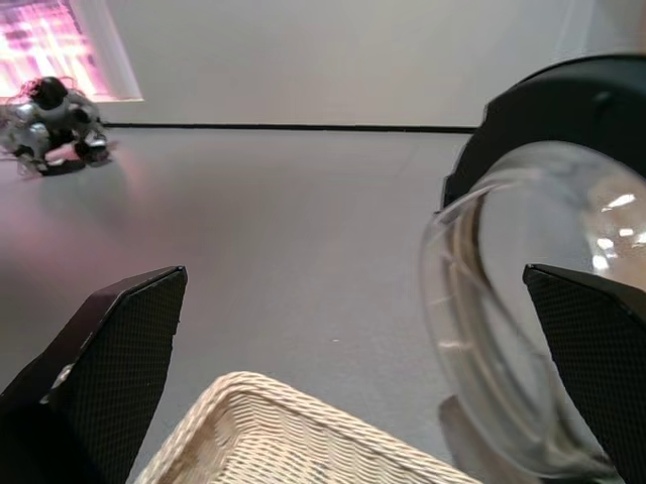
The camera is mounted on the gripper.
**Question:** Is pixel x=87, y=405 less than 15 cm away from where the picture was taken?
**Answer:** Yes.

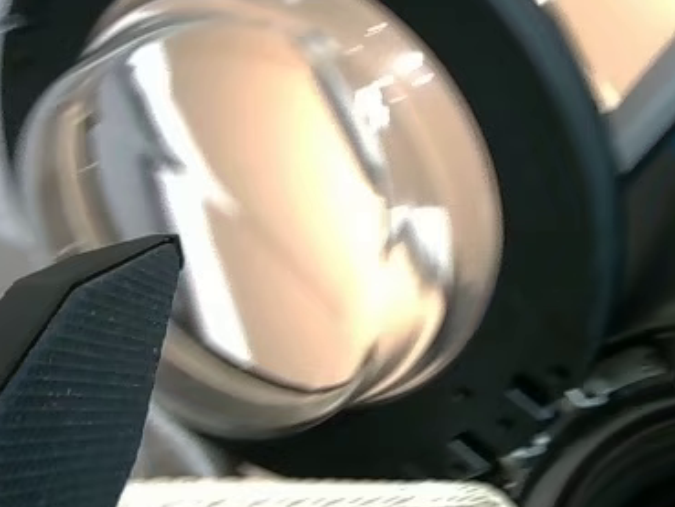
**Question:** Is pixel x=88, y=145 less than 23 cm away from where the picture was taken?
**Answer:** No.

